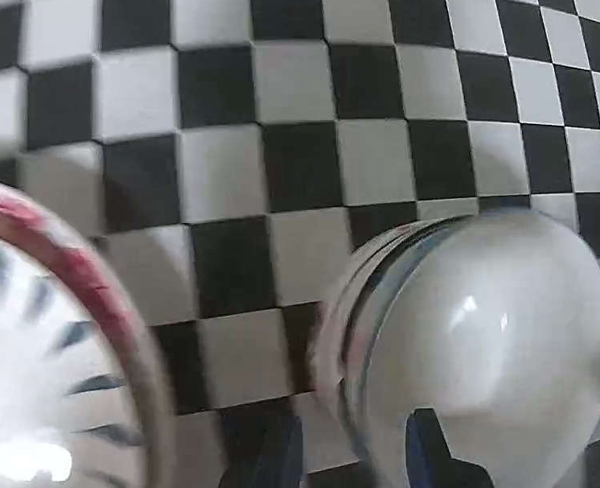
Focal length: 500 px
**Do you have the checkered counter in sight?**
yes

